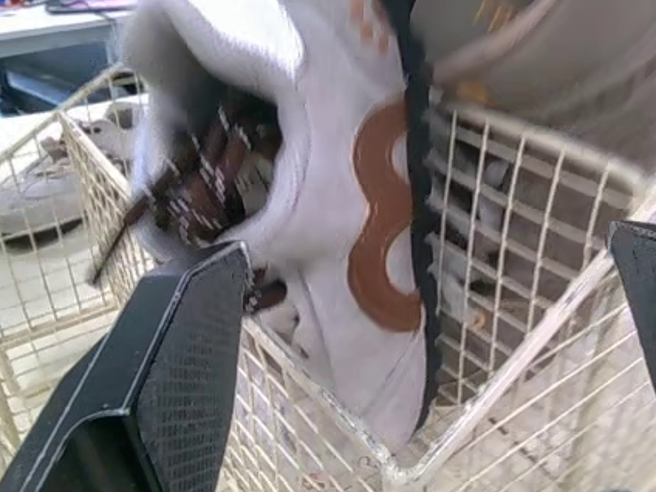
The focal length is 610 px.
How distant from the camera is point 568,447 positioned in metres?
0.20

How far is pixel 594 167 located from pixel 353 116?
6.5 centimetres

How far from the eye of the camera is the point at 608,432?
20.7 centimetres

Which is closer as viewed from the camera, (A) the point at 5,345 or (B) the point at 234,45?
(B) the point at 234,45

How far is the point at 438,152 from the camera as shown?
0.18 metres

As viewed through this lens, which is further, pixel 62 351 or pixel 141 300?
pixel 62 351

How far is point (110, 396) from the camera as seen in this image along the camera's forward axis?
6.5 cm

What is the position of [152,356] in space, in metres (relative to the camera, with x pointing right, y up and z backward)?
(-0.019, -0.012, -0.070)

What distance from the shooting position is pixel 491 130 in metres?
0.16

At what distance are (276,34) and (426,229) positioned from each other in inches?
2.68

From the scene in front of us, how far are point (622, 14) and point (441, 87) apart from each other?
52 millimetres

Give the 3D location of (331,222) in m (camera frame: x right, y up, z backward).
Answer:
(0.001, 0.006, -0.137)

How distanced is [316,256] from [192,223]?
0.093 ft

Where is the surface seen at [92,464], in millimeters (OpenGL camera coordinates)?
(-24, -22, -64)

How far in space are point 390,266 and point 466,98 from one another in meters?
0.05

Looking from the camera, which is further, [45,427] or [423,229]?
[423,229]

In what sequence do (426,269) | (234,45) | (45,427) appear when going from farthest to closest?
(426,269)
(234,45)
(45,427)

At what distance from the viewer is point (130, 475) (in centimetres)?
6.6

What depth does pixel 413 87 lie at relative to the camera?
152 mm

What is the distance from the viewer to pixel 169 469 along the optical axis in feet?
0.23

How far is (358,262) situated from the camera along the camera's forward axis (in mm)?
150

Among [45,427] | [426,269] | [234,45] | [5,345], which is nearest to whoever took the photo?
[45,427]

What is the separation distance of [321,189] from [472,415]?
59 mm
